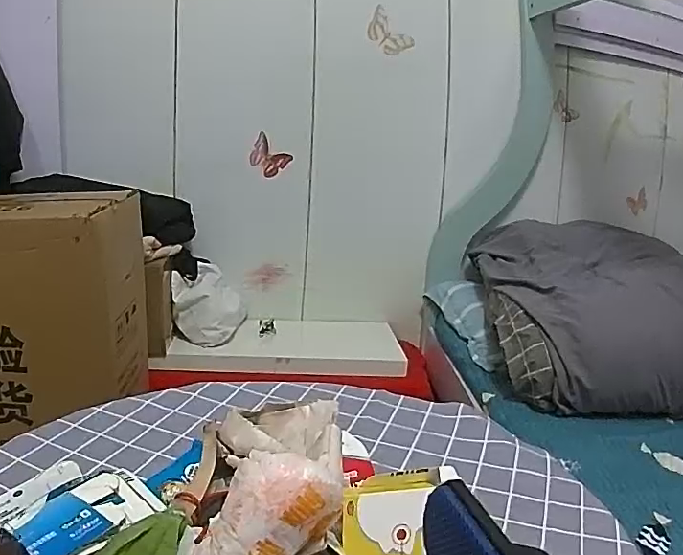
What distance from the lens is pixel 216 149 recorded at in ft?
5.445

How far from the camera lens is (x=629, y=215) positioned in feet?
5.953

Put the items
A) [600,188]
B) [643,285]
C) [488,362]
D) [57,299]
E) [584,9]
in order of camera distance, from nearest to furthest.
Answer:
[57,299] → [643,285] → [488,362] → [584,9] → [600,188]

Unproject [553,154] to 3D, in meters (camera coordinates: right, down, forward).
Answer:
(0.679, -0.383, 1.750)

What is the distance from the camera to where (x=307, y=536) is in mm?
290

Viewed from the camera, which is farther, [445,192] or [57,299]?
[445,192]

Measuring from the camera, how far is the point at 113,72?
1.561 m

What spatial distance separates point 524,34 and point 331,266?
94.1cm

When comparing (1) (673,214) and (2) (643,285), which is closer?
(2) (643,285)

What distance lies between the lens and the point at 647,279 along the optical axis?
1.296 meters

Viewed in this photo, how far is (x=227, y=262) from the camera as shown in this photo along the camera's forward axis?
5.735 feet

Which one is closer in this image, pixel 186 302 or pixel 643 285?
pixel 643 285

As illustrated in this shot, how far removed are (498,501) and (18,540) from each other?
36.7 centimetres

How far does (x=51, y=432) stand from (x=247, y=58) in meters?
1.352

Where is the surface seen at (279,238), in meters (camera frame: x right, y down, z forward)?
(-0.183, -0.115, 1.747)

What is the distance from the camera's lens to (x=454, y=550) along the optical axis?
100 millimetres

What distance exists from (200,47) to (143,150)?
351 millimetres

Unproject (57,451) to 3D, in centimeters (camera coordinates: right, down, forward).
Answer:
(-24.8, 15.6, 46.6)

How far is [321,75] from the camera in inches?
64.50

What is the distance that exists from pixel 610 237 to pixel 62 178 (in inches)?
62.92

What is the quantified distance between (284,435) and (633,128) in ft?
5.898

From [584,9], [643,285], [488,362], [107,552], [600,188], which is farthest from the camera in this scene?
[600,188]

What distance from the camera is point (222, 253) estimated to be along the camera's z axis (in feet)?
5.705
